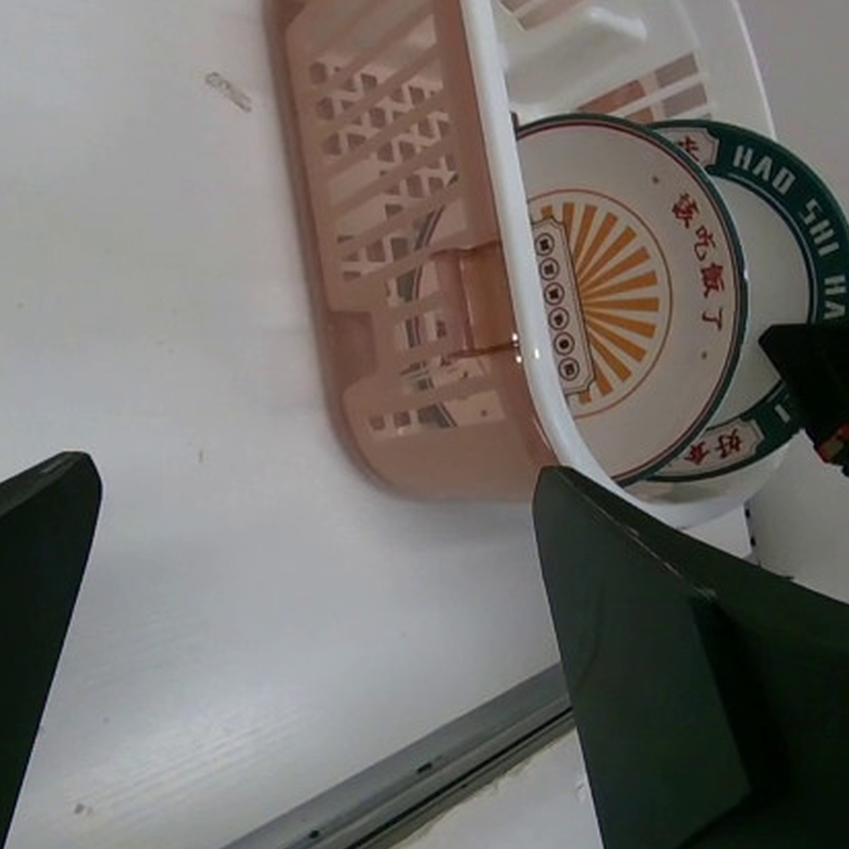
Relative to the teal-banded plate at (x=804, y=268), is steering to the left a move away from or toward it? Answer: away from
Suppose the teal-banded plate at (x=804, y=268) gets nudged to the right in the picture; would it end up more centred? Answer: no
